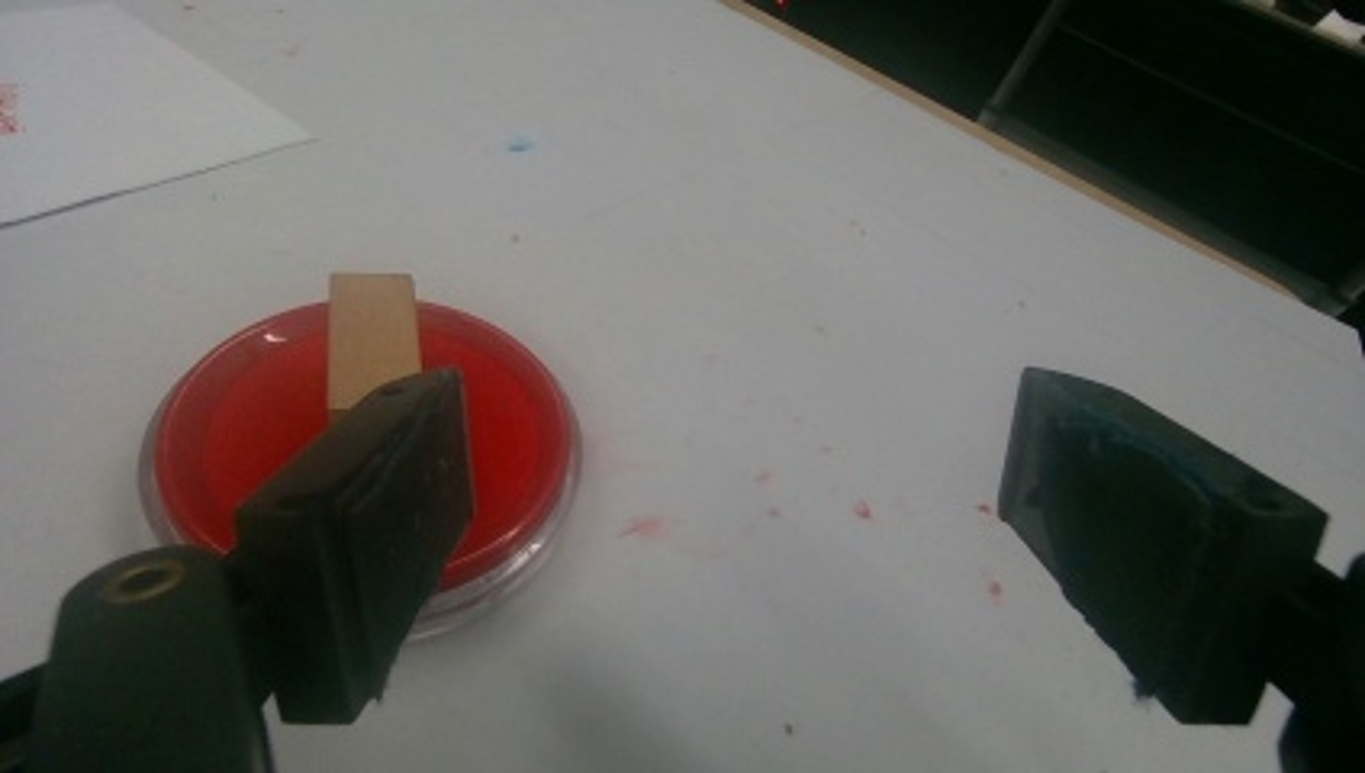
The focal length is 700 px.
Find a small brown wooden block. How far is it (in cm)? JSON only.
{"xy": [371, 314], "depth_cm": 12.7}
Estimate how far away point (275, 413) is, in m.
0.14
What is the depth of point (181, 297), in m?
0.17
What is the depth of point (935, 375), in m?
0.23
